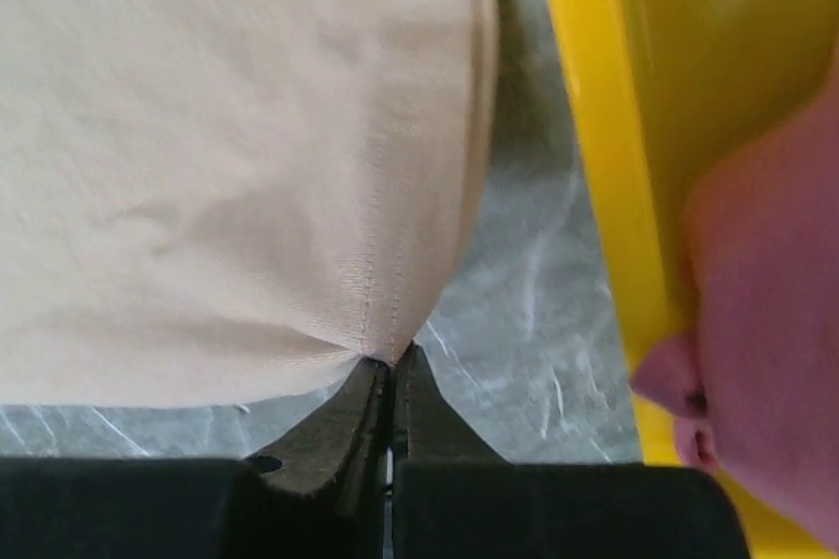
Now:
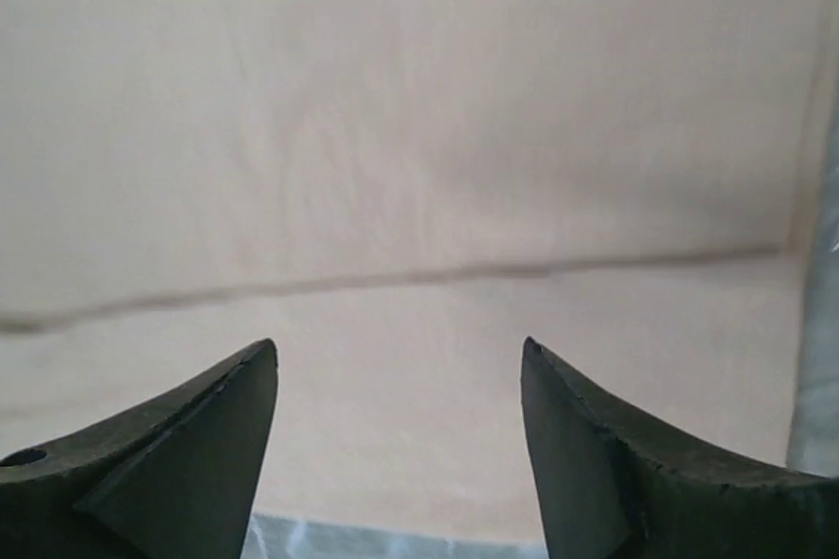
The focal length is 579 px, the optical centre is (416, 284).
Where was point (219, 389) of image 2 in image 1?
on the gripper
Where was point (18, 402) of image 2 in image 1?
out of view
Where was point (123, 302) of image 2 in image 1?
out of view
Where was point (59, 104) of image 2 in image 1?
out of view
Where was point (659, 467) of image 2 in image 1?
on the gripper
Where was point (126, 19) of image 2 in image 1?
out of view
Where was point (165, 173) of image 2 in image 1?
out of view
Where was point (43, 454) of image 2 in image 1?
on the gripper
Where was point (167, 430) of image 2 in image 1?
on the gripper
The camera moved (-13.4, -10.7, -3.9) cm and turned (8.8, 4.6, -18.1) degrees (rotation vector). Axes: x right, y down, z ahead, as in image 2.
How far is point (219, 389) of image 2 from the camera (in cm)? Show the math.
Match in image 1: it moves with the camera, so can't triangulate
Depth ~ 10.7 cm
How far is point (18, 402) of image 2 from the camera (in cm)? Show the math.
Match in image 1: out of view, so can't triangulate
Depth ~ 33.9 cm
